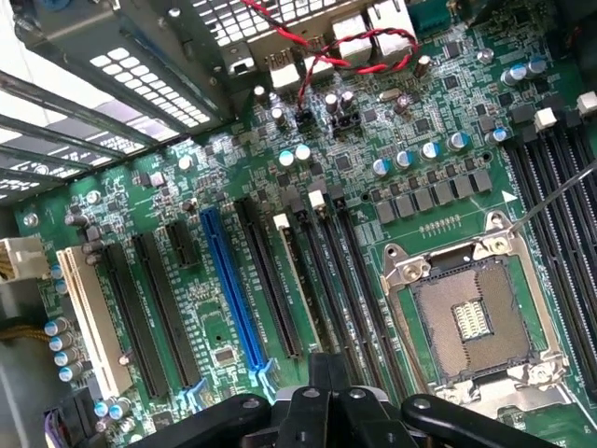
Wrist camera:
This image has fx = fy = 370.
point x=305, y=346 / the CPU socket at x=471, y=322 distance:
4 inches
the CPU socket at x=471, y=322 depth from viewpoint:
8 inches
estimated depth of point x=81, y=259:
8 inches
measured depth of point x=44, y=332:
8 inches
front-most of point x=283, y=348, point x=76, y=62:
point x=76, y=62
